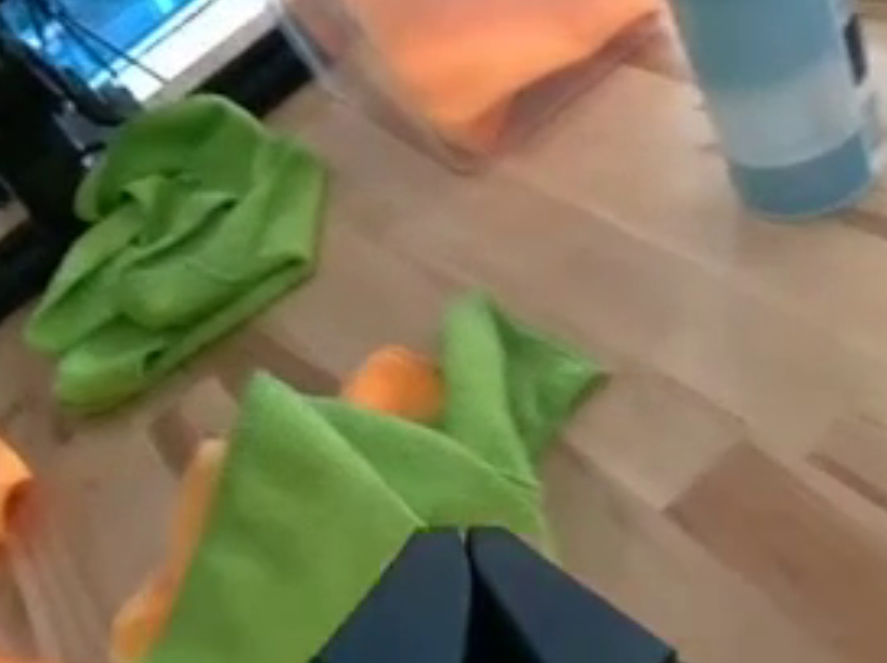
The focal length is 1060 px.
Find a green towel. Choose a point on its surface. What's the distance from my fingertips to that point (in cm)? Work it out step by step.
Where the fingertips would meet: at (476, 573), depth ≈ 10.9 cm
Green towel: at (199, 199), depth ≈ 61.7 cm
Ahead = object depth − fingertip depth = 61.7 − 10.9 = 50.8 cm
Right of the fingertips ≈ -11.2 cm
Down from the fingertips ≈ -13.2 cm
Distance = √(ahead² + right² + down²) = √(50.8² + (-11.2)² + (-13.2)²) = 53.7 cm
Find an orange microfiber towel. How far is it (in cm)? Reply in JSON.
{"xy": [488, 1], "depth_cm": 51.5}
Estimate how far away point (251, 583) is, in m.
0.295
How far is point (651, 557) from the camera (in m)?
0.342
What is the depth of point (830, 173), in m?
0.395
